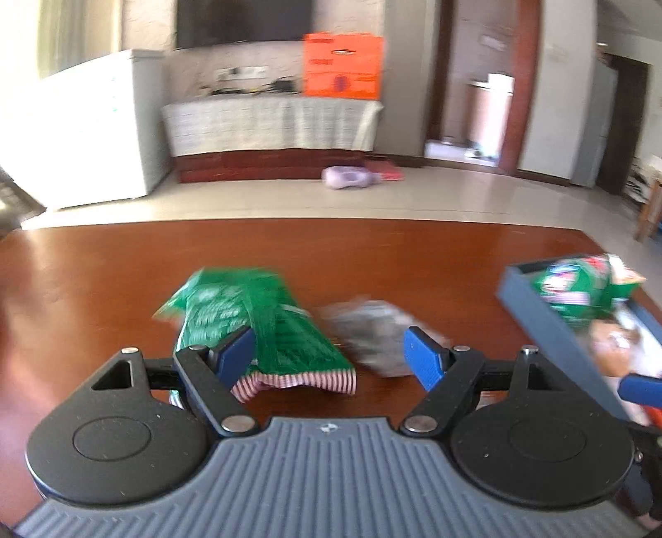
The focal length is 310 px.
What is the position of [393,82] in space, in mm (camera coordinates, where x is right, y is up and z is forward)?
(407, 1196, 1847)

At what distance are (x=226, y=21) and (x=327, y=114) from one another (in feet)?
3.197

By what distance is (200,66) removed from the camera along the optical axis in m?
1.657

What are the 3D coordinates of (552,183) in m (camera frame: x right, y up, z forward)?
(2.204, 0.756, 2.492)

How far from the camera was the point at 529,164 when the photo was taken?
2.366m

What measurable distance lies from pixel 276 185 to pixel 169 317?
1.542 metres

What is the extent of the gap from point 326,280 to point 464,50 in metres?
3.802

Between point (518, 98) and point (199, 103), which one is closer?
point (199, 103)

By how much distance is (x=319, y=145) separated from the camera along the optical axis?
5.530 feet

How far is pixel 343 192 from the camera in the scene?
168.9 cm

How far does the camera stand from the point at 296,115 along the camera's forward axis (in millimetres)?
1569

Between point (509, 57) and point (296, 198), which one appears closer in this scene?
point (296, 198)

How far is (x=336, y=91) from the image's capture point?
5.039ft

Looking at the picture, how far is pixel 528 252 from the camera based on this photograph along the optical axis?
1.281 feet

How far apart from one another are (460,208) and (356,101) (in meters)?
0.847

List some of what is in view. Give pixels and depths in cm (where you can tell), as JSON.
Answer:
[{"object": "brown desk", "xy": [104, 265], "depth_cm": 31.2}, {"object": "green bag", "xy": [575, 286], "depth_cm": 21.1}, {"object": "grey tray", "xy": [534, 302], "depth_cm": 24.4}, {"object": "blurred silver packet", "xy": [372, 331], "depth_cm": 22.2}, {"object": "green packet", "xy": [248, 319]}]

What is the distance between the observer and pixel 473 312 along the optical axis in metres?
0.286

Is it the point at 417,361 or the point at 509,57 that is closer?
the point at 417,361
